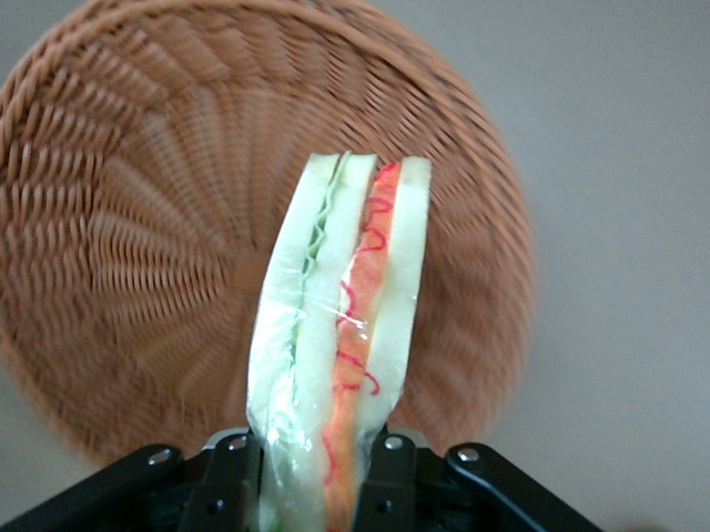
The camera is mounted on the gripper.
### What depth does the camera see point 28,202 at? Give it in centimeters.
23 centimeters.

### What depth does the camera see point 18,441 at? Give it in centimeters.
32 centimeters.

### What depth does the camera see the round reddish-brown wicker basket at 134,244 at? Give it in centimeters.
26 centimeters.

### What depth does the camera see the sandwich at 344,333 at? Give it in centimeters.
13 centimeters.

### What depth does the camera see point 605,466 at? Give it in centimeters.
29 centimeters.

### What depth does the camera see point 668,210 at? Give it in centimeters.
25 centimeters.

